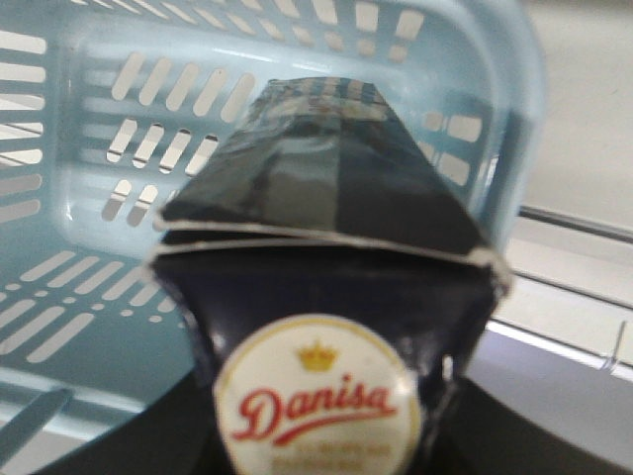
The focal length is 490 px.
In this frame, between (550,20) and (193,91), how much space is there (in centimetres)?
23.6

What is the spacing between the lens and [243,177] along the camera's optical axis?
0.090 meters

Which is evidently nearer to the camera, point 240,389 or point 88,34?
point 240,389

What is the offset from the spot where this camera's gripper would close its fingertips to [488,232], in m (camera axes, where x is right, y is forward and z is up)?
(0.057, 0.044, 0.027)

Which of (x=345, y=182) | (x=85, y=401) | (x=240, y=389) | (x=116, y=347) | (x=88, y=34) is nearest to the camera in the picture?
(x=240, y=389)

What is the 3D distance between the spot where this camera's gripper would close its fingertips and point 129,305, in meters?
0.195

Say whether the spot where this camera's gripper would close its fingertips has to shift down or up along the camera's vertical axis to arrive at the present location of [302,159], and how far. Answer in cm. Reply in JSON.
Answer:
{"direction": "up", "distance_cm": 4.2}

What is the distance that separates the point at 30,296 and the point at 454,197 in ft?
0.862

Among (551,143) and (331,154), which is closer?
(331,154)

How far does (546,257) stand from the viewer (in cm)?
30.7

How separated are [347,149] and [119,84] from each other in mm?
257

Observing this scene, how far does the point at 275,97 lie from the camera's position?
0.622ft

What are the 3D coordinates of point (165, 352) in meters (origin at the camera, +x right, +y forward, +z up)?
(-0.075, 0.249, -0.066)

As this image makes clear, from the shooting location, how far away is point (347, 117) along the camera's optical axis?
0.135 meters

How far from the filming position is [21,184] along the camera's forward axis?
30.8cm

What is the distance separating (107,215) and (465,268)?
30.7 cm

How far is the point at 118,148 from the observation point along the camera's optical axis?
32.0cm

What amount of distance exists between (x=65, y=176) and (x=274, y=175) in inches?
11.23

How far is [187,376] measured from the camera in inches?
3.41

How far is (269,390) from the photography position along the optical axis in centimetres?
6.5

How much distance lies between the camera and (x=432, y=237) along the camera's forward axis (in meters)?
0.071

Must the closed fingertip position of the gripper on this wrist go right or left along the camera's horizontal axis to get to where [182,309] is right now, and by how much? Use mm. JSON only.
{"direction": "left", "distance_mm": 18}

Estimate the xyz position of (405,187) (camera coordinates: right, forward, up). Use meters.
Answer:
(0.016, 0.088, 0.006)

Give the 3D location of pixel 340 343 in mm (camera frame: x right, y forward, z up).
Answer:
(3, 65, -16)

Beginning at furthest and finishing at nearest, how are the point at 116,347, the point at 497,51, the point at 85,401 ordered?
the point at 116,347, the point at 85,401, the point at 497,51

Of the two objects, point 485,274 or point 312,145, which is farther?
point 312,145

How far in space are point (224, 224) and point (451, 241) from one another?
0.033m
